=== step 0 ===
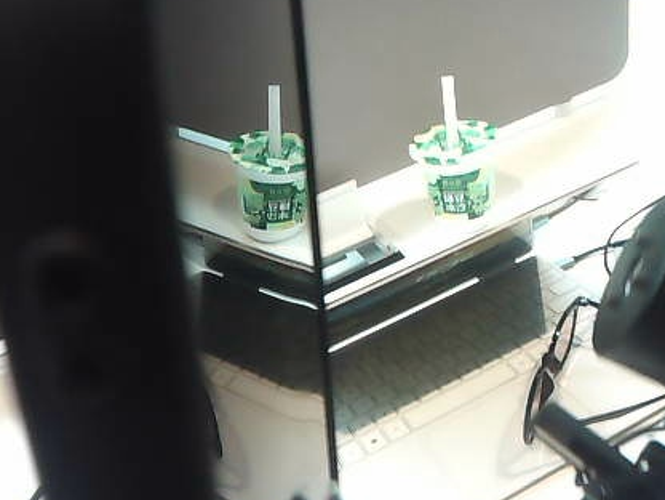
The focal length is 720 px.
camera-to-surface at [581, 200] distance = 30in
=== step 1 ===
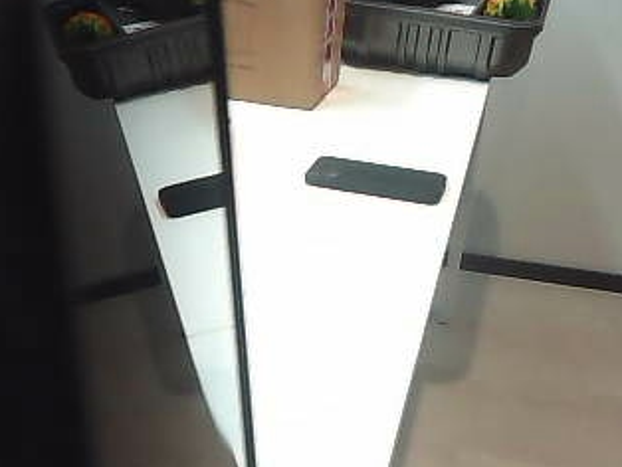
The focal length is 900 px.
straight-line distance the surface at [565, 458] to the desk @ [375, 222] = 40in
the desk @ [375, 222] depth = 39in
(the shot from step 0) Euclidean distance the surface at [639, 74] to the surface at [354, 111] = 18in
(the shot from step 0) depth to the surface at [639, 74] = 39in
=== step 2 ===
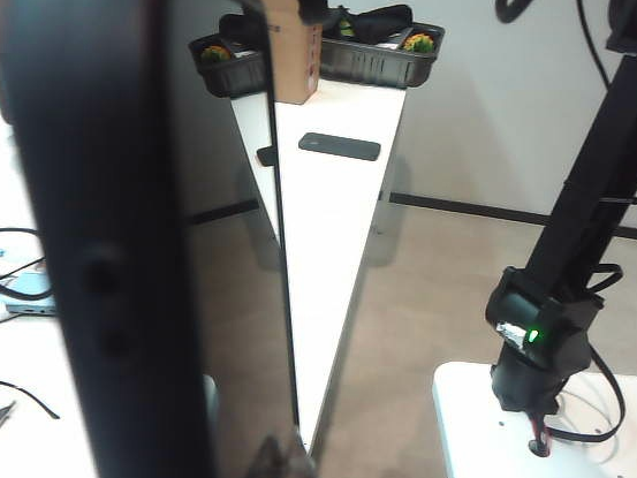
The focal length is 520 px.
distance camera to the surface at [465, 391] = 21in
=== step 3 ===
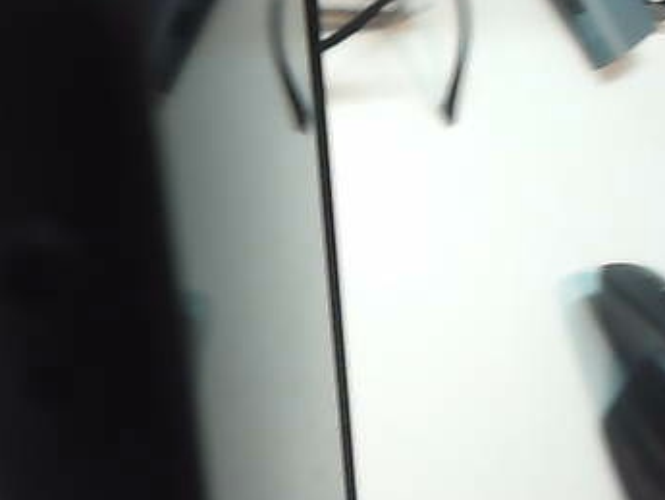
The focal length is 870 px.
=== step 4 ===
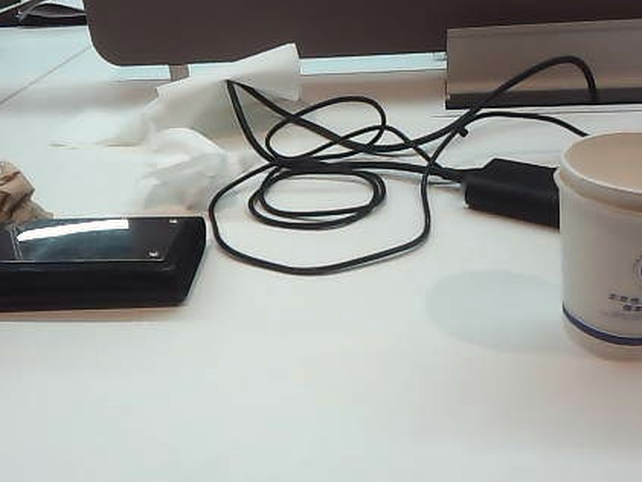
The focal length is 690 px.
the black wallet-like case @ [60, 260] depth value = 16in
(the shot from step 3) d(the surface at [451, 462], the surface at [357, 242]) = 3in
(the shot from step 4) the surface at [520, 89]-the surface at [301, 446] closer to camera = the surface at [301, 446]
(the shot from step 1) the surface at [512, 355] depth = 83in
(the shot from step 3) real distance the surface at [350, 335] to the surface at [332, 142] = 3in
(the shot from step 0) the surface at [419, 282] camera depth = 27in
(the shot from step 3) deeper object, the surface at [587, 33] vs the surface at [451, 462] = the surface at [587, 33]
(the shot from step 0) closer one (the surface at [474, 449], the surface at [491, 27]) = the surface at [474, 449]
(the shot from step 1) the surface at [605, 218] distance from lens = 89in
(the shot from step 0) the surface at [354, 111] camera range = 31in
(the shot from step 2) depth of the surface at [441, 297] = 74in
